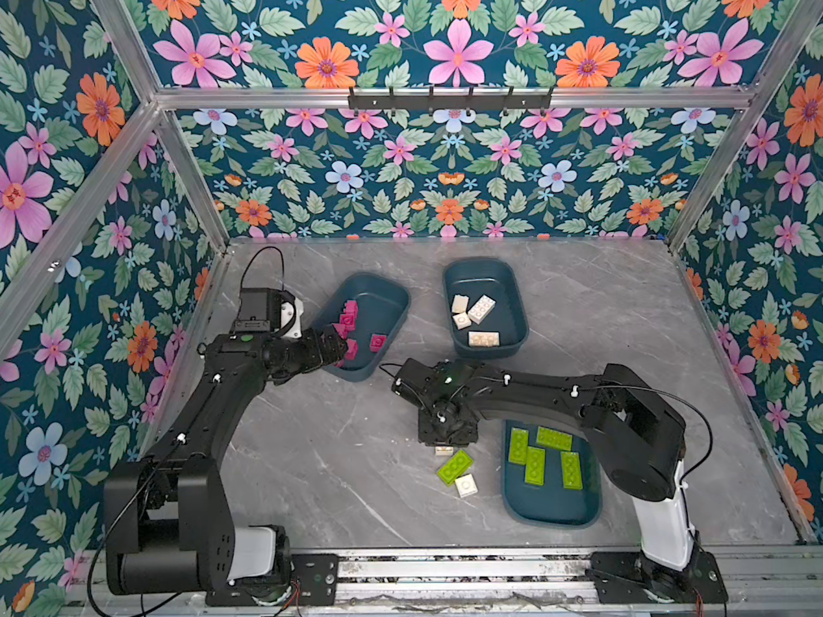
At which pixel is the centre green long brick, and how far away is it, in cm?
(519, 445), 88.4 cm
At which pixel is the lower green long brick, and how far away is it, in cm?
(460, 461), 87.0 cm
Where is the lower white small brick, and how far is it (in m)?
(466, 486), 0.837 m
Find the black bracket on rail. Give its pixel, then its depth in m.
(431, 103), 0.933 m
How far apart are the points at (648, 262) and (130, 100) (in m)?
1.19
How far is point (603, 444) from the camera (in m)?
0.48
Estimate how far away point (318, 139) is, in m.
1.04
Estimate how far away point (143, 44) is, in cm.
87.4
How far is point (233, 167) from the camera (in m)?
1.09
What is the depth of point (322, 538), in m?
0.80
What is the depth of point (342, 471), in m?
0.87
